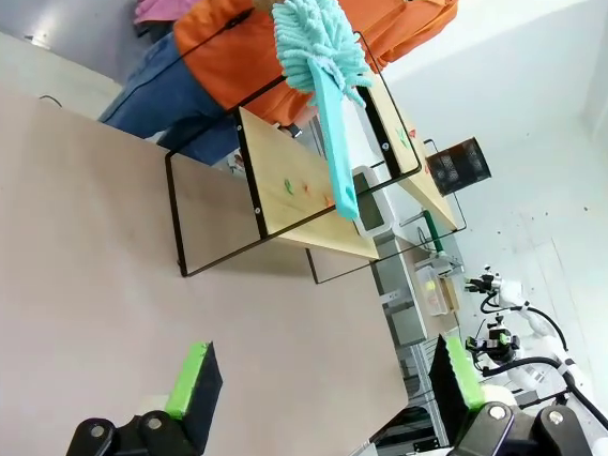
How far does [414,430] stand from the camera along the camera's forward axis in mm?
2462

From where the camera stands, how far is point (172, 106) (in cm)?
81.0

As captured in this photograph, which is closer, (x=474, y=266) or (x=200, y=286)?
(x=200, y=286)

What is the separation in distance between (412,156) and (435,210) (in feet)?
0.550

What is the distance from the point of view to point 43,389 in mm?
301

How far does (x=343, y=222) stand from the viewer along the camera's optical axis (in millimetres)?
708

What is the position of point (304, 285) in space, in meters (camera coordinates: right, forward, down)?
(0.001, 0.835, 0.125)

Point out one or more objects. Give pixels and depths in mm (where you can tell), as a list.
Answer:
- shelf (291, 182): 583 mm
- duster (317, 42)

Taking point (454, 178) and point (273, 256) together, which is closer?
point (454, 178)

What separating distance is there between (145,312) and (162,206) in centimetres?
17.7

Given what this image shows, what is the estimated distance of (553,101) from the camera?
2831mm

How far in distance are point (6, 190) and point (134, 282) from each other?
0.203 m

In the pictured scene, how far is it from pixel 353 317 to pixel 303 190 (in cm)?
51.1

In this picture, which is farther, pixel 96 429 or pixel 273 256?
pixel 273 256

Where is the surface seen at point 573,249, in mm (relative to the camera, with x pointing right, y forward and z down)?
(2658, 3179, 179)

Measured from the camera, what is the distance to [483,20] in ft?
6.360

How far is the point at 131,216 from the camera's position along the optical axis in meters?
0.505

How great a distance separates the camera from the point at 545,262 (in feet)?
10.922
